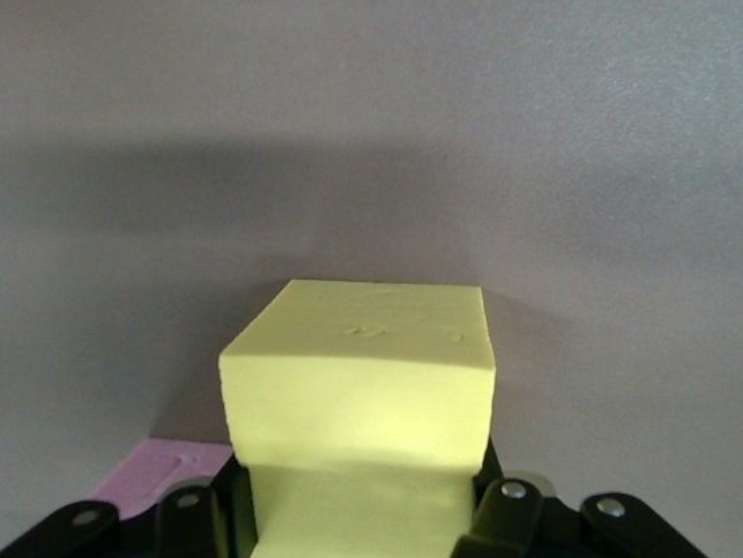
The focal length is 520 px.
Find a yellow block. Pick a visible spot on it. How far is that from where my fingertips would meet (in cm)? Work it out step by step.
Where the fingertips would meet: at (368, 442), depth ≈ 16.4 cm
Yellow block: at (360, 384), depth ≈ 11.4 cm
Ahead = object depth − fingertip depth = 11.4 − 16.4 = -5.0 cm
Right of the fingertips ≈ 0.1 cm
Down from the fingertips ≈ -3.1 cm
Straight-line distance = √(ahead² + right² + down²) = √((-5.0)² + 0.1² + (-3.1)²) = 5.9 cm
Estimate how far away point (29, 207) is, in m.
0.182
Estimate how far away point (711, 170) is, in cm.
15.5
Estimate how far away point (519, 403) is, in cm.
17.8
